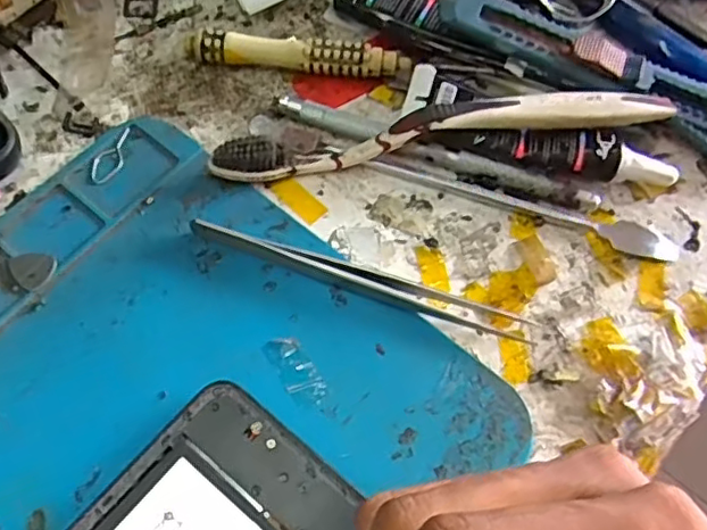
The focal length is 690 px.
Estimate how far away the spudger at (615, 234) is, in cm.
27.0
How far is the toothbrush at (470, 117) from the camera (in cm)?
26.6
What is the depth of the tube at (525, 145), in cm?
27.4
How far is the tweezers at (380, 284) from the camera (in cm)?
24.9
